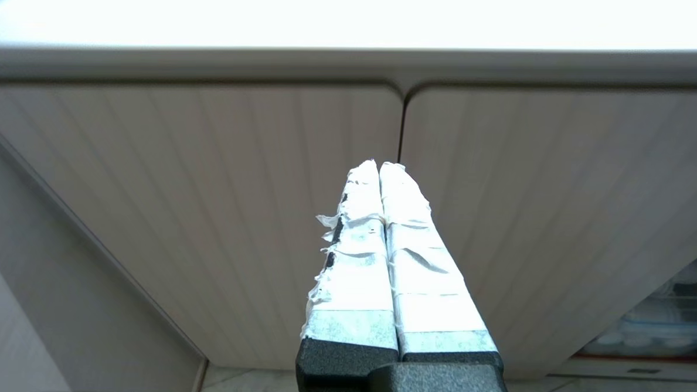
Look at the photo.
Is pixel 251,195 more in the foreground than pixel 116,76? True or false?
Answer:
False
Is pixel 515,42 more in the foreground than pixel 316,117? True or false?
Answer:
True
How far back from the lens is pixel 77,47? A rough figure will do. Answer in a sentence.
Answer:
I'd estimate 314 millimeters.
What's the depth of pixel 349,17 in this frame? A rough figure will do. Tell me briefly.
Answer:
Around 335 millimeters.
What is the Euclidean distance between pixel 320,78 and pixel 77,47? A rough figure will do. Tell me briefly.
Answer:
roughly 201 millimeters
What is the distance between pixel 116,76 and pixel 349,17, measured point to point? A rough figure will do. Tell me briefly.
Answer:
Around 213 millimeters, point to point.
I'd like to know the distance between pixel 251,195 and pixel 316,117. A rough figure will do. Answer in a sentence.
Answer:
My estimate is 143 millimeters.
